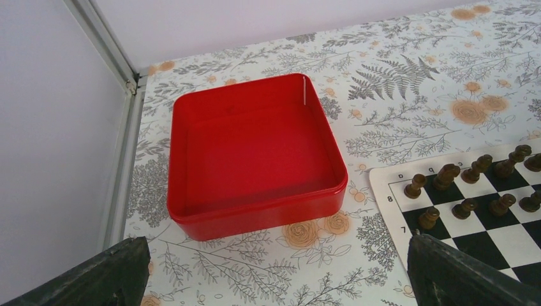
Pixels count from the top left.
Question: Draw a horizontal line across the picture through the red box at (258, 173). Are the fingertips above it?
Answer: Nope.

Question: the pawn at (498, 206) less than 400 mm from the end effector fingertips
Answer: Yep

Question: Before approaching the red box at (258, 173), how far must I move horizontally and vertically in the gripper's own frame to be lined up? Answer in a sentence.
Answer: Aligning the claw with the red box at (258, 173) in the gripper's own frame takes 0.022 m left and 0.099 m down.

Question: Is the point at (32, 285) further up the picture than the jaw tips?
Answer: Nope.

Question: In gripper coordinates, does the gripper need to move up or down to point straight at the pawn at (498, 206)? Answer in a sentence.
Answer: In the gripper frame, pointing straight at the pawn at (498, 206) requires the gripper to move down.

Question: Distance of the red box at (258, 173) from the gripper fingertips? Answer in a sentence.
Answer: Distance from the claw tips to the red box at (258, 173) is estimated at 0.252 m.

